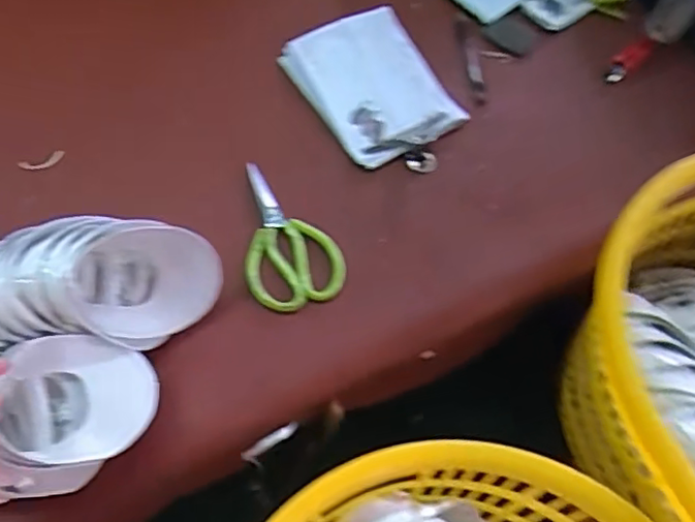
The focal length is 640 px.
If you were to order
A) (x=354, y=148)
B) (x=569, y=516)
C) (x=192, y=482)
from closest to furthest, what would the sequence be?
(x=569, y=516) → (x=192, y=482) → (x=354, y=148)

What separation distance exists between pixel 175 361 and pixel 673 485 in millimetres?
503

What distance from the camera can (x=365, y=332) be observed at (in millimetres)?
684

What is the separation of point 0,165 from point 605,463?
49.02 inches

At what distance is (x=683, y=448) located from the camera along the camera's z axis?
631 millimetres

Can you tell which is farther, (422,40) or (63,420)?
(422,40)

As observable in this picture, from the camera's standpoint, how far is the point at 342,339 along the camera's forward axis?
2.236ft

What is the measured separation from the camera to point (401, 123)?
0.780 meters

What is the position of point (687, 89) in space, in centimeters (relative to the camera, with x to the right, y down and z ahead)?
(42.0, -21.2, 81.1)

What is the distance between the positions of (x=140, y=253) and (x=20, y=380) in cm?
16.9

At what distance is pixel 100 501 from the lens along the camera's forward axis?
605 mm

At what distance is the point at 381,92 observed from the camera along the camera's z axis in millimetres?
788

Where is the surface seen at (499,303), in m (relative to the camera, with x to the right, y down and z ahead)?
(0.165, 0.046, 0.702)

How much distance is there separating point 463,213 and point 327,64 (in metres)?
0.263

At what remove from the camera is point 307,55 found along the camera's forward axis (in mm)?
818

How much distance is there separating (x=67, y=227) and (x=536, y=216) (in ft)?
1.699

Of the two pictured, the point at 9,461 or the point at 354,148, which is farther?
the point at 354,148

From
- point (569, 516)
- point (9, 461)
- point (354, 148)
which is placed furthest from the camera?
point (354, 148)

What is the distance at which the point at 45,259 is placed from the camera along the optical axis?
60.3 cm

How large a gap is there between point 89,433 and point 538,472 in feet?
1.355

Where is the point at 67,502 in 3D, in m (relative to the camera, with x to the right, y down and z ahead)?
(-0.267, 0.230, 0.596)

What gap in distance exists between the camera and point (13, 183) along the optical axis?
1300 millimetres

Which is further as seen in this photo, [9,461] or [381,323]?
[381,323]
